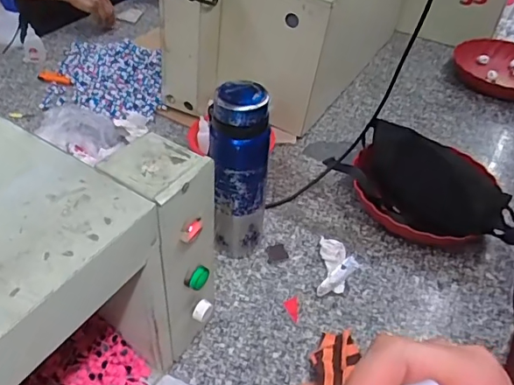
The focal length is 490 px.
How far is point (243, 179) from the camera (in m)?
0.658
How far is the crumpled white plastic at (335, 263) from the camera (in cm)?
73.8
